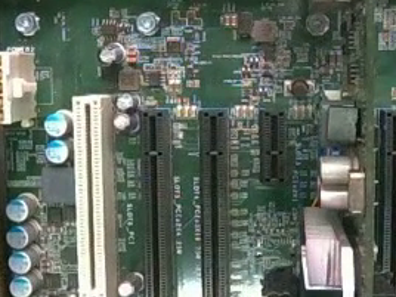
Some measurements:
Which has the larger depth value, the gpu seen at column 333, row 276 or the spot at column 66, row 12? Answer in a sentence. Between the gpu seen at column 333, row 276 and the spot at column 66, row 12, the greater distance from the camera belongs to the spot at column 66, row 12.
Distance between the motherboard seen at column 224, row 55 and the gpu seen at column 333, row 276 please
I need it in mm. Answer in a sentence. Measured point to point, the motherboard seen at column 224, row 55 and the gpu seen at column 333, row 276 are 98 millimeters apart.
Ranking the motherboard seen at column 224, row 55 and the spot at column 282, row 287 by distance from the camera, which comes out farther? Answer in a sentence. When the motherboard seen at column 224, row 55 and the spot at column 282, row 287 are compared by camera distance, the farther is the motherboard seen at column 224, row 55.
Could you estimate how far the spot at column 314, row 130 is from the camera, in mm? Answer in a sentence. Seen from the camera, the spot at column 314, row 130 lies at a depth of 200 millimeters.
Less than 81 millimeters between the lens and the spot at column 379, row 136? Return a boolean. False
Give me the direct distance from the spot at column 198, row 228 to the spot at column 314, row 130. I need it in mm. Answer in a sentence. From the spot at column 198, row 228 to the spot at column 314, row 130 it is 53 millimeters.
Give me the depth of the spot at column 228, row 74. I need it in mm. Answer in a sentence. The image puts the spot at column 228, row 74 at a depth of 202 millimeters.
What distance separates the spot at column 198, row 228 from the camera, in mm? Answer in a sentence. In camera coordinates, the spot at column 198, row 228 has a depth of 210 millimeters.
